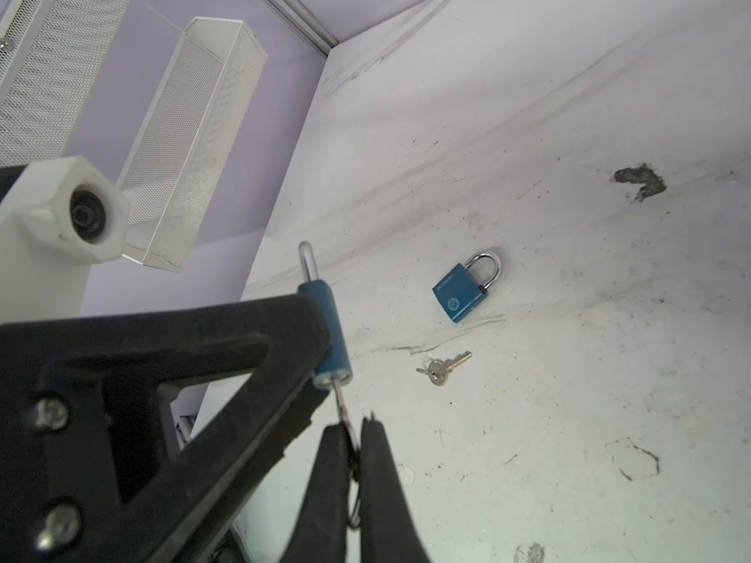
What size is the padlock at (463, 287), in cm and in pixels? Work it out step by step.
Real span ≈ 6.3 cm
Opposite edges: (443, 308), (497, 255)
Span in the image = √((497 - 443)² + (308 - 255)²) = 76 px
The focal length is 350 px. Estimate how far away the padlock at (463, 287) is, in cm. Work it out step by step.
Distance from the camera = focal length × real span / span in the image = 350 × 6.3 / 76 = 29.0 cm
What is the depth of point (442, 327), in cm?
32.0
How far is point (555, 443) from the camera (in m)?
0.233
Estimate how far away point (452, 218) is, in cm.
35.2
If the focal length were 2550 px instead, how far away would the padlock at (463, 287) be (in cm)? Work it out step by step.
Distance from the camera = focal length × real span / span in the image = 2550 × 6.3 / 76 = 211.4 cm
